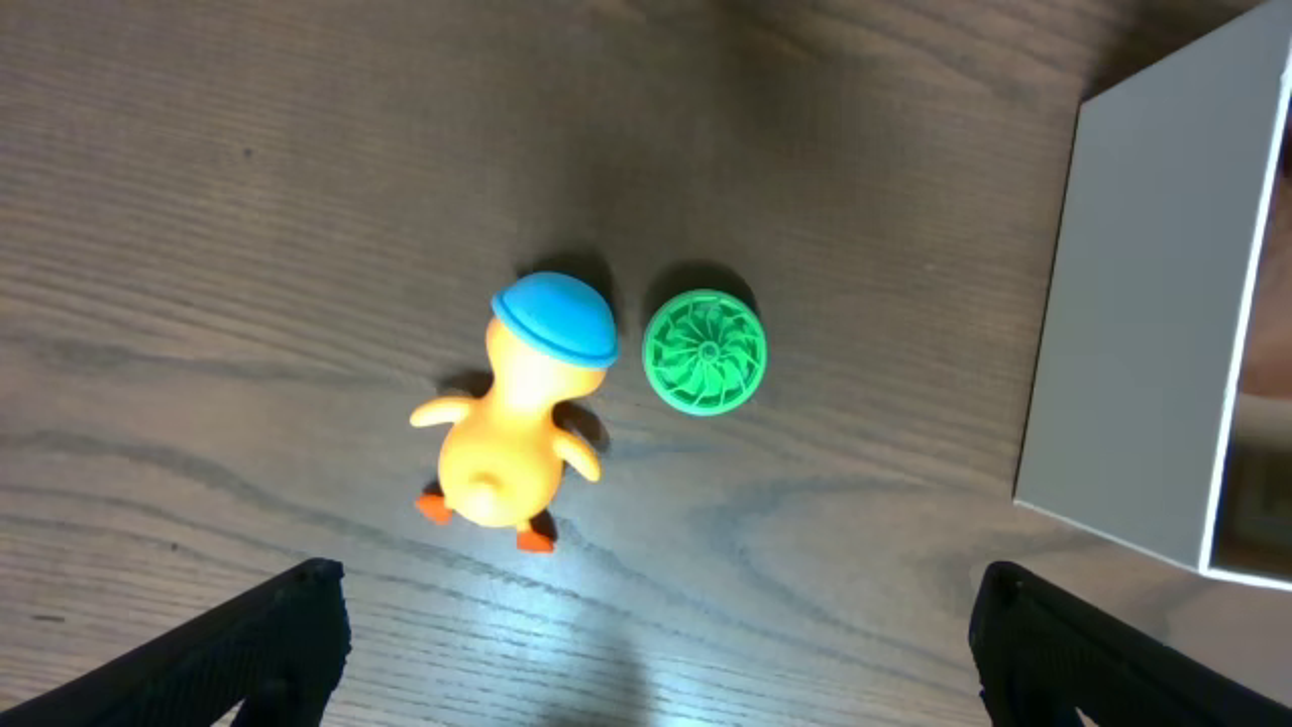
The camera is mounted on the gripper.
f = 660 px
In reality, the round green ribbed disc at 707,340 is 2 inches wide.
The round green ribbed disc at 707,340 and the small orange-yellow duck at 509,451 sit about 4 inches from each other.
